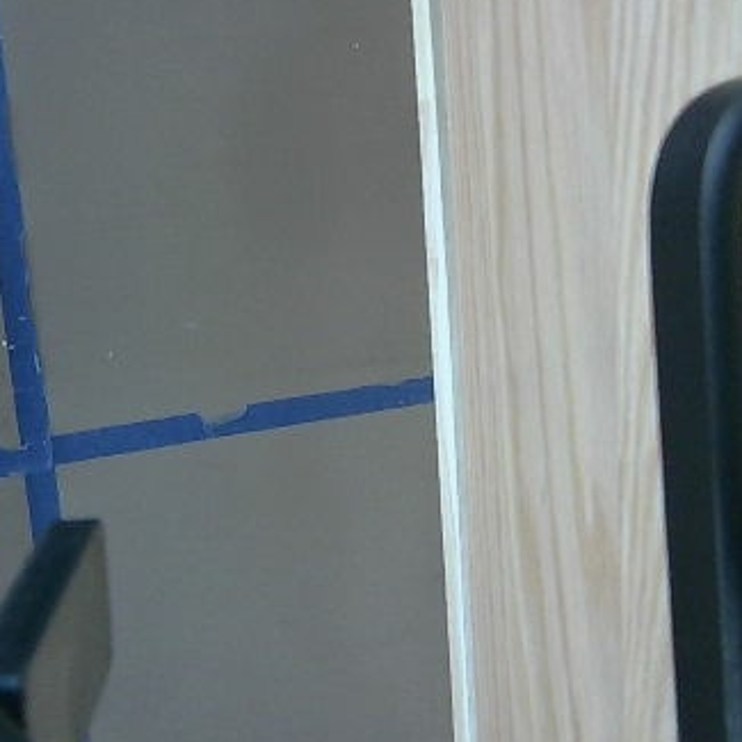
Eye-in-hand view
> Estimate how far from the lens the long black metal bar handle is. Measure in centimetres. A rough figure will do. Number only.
14
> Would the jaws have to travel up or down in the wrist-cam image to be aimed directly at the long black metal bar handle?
up
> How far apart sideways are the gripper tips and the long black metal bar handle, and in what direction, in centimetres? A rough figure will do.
right 4
